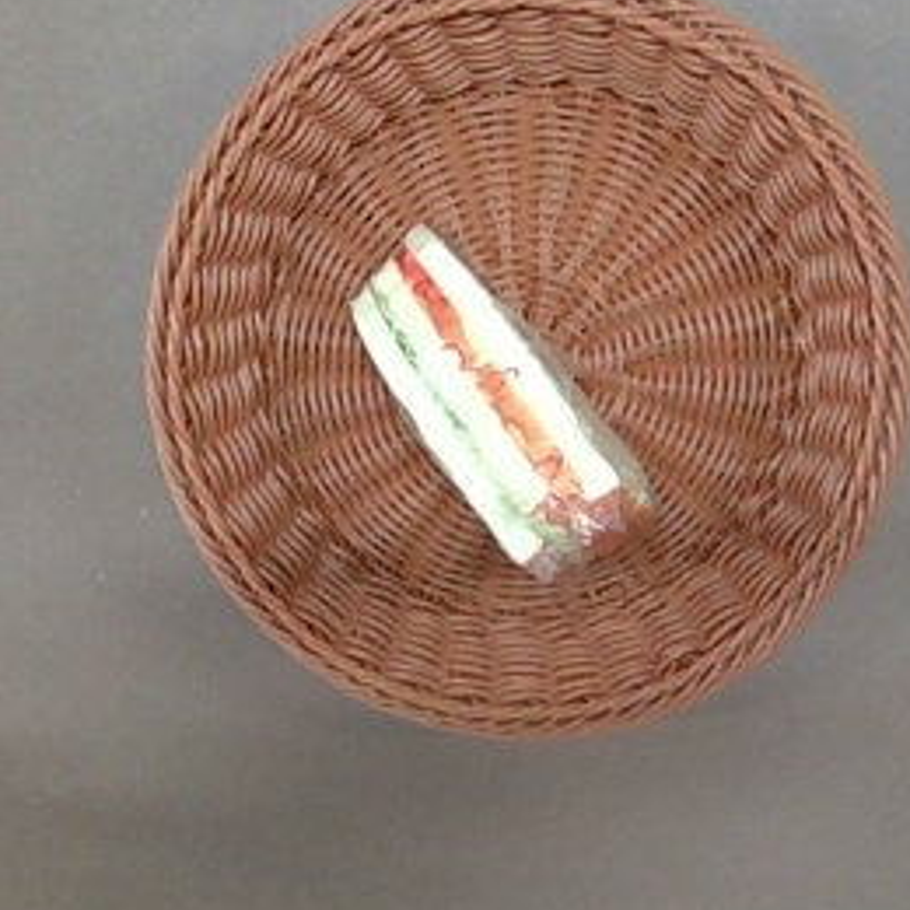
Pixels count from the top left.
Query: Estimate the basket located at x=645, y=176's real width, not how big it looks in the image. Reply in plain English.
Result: roughly 29.0 centimetres
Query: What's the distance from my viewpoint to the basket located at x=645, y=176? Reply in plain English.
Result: Maybe 53.7 centimetres.
